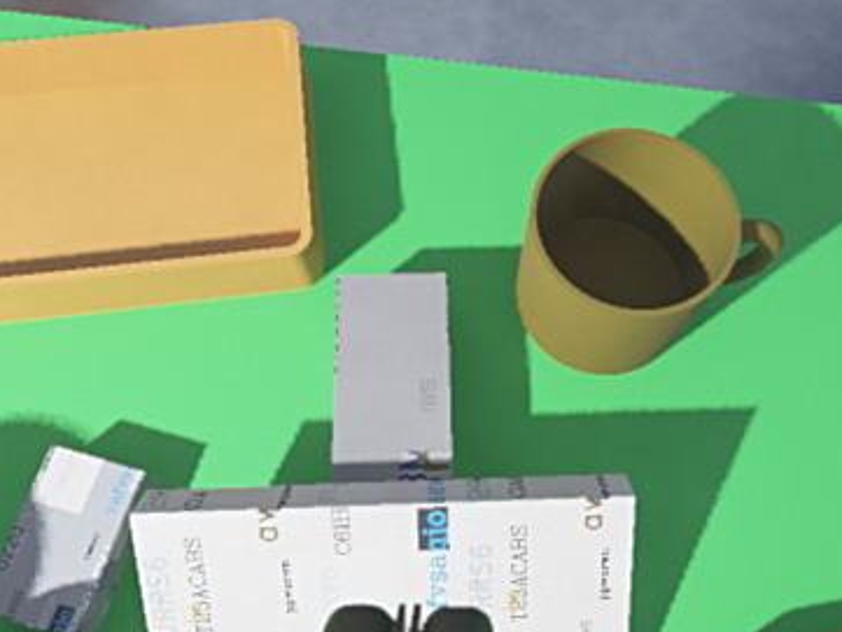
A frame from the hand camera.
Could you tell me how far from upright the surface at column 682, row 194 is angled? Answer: approximately 0 degrees
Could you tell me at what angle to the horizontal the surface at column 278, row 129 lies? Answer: approximately 0 degrees
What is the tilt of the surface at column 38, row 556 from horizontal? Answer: approximately 0 degrees
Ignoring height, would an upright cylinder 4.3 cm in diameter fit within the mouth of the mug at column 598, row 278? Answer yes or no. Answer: yes
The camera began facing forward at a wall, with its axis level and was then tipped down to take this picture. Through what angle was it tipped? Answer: approximately 69 degrees
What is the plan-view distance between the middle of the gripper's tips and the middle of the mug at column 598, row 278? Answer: approximately 16.1 cm
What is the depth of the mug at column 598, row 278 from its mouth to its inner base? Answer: approximately 7.0 cm
